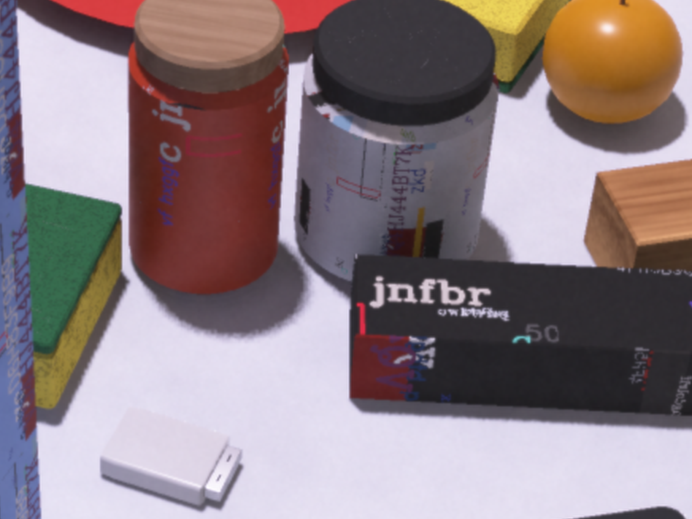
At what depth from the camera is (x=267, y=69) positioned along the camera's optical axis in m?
0.802

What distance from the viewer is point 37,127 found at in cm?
94.5

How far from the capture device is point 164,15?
80.7 centimetres

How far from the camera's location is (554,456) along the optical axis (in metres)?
0.820

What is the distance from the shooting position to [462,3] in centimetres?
97.3

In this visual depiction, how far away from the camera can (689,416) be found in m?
0.840

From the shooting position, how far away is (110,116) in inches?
37.58

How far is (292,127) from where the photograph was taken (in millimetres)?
957

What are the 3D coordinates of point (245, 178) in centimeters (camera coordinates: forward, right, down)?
(82.8, -4.0, -3.2)
